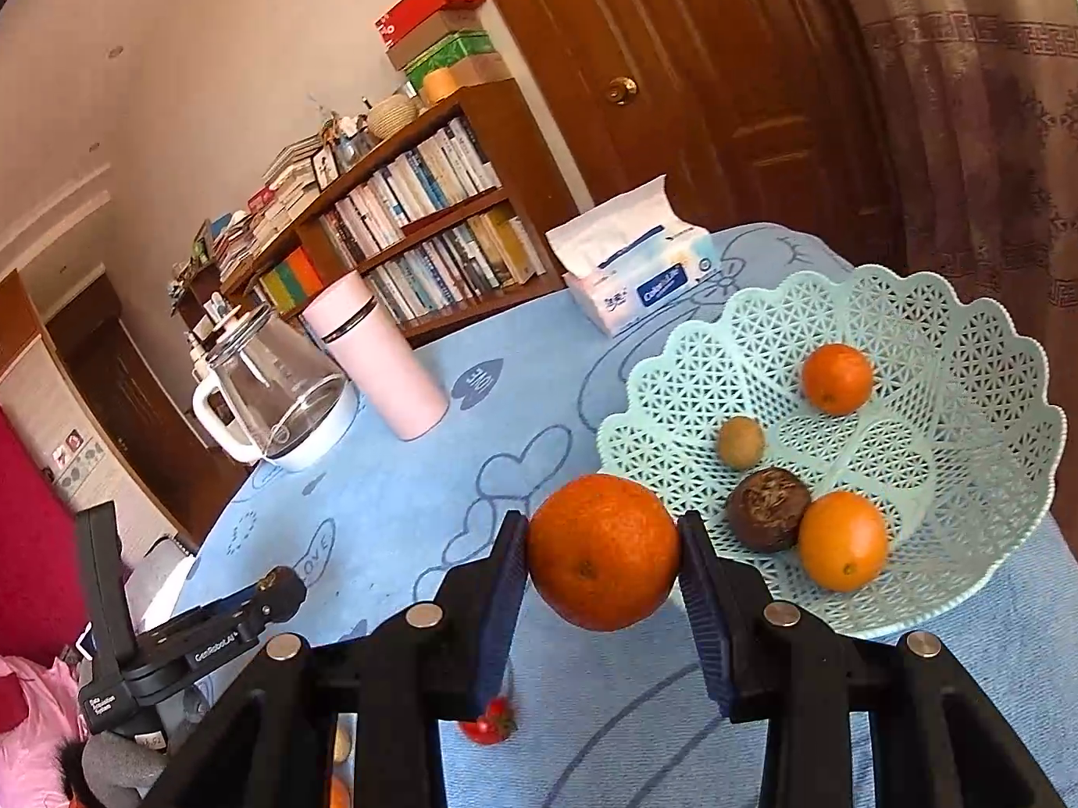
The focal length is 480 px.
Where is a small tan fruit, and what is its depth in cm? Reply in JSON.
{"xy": [741, 442], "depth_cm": 23.9}
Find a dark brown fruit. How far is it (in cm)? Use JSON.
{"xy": [766, 508], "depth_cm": 19.9}
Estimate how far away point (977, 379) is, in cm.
18.4
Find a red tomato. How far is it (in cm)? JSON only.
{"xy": [491, 727], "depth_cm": 17.1}
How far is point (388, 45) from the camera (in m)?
0.890
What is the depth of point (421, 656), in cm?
6.7
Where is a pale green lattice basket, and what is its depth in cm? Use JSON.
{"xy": [979, 331], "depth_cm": 18.3}
